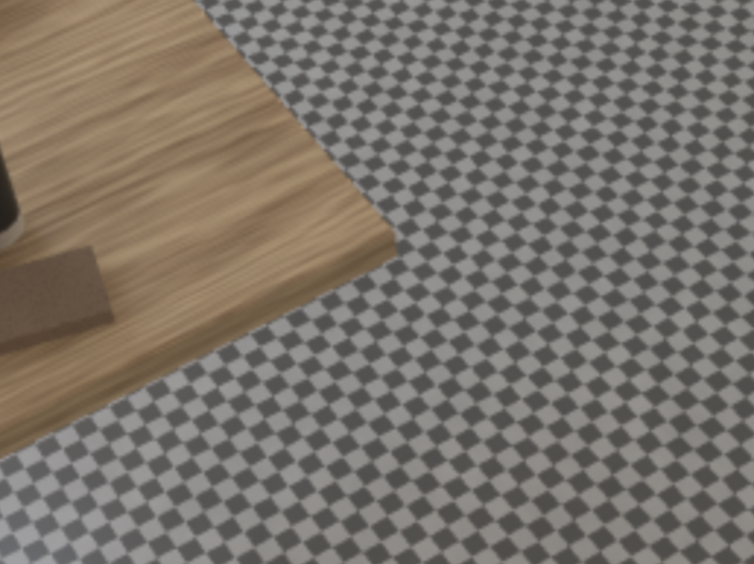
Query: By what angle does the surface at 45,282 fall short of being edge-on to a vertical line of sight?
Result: 90°.
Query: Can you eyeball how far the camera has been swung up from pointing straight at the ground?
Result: 40°.
